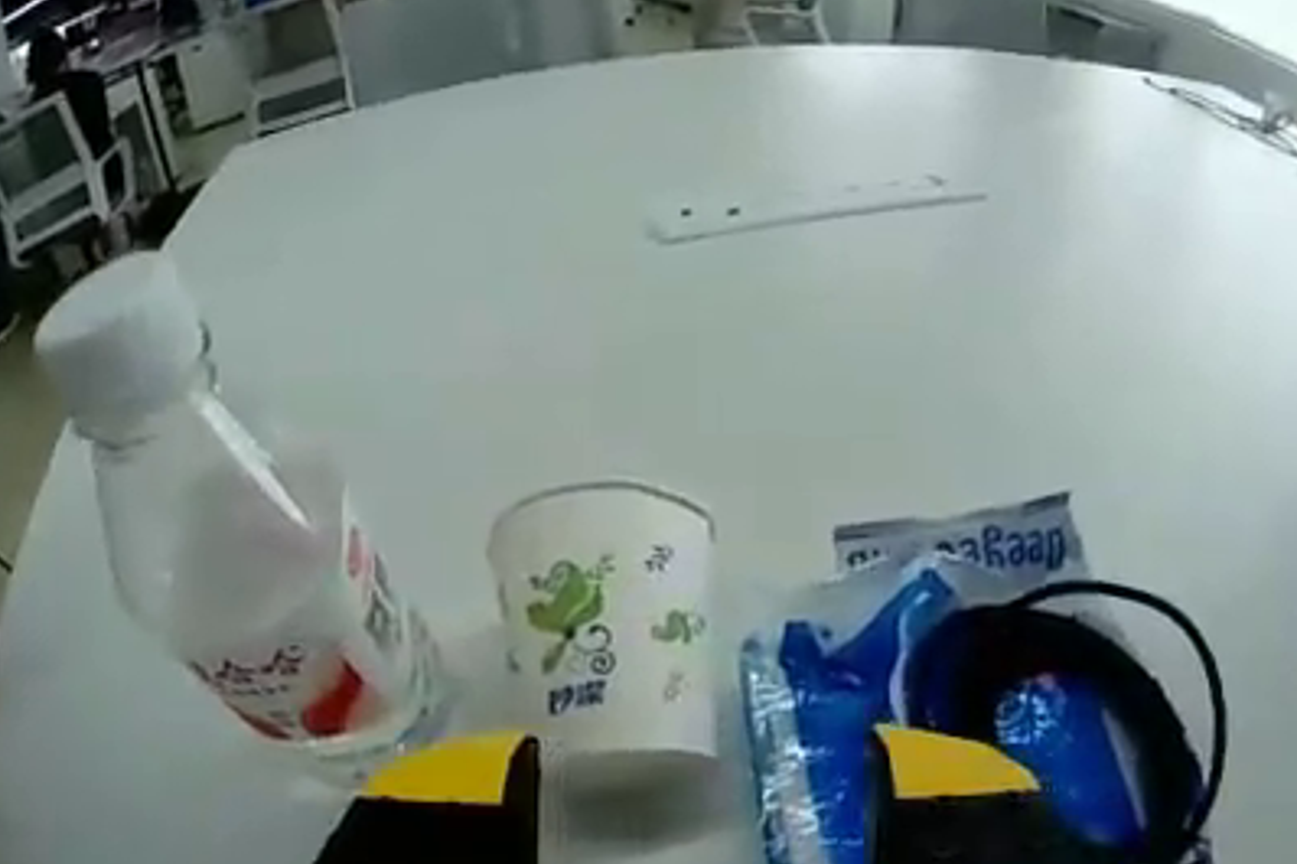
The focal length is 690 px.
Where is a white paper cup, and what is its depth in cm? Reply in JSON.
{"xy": [607, 630], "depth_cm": 17.3}
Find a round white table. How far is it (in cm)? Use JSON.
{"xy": [1106, 347], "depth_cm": 36.7}
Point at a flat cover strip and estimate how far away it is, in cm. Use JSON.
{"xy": [813, 207], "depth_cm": 48.9}
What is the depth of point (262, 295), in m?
0.423
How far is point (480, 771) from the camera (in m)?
0.092
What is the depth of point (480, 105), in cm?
74.2
